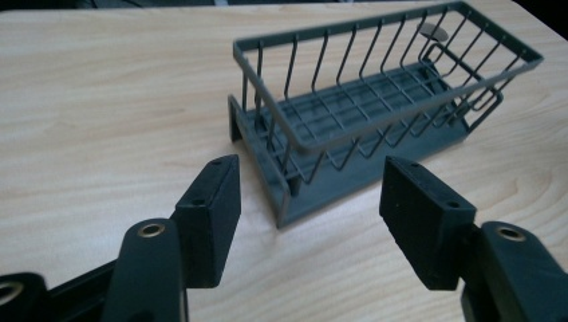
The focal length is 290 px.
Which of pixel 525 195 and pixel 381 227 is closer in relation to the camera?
pixel 381 227

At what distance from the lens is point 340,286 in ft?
0.70

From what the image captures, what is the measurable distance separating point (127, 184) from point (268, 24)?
26.8 centimetres

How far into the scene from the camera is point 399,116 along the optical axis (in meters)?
0.18

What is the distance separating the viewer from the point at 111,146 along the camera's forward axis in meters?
0.24

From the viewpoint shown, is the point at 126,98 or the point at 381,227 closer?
the point at 381,227

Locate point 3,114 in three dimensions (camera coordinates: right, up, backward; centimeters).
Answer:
(-23.8, 3.9, -24.5)

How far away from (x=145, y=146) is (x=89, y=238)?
0.08m

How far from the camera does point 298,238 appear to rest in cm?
22.6

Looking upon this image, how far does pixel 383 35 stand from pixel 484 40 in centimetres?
17.2

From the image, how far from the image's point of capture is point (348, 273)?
0.716 feet

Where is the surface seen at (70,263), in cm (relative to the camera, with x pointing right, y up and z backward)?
(-14.1, -6.8, -19.0)

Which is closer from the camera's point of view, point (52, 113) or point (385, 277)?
point (385, 277)

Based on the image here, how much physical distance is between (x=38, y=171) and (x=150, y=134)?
8.5 centimetres

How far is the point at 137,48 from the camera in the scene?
31.5 centimetres

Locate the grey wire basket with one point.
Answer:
[374, 113]

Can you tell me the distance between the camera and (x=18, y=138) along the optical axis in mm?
235

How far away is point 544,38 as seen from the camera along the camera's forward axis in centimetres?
47.5
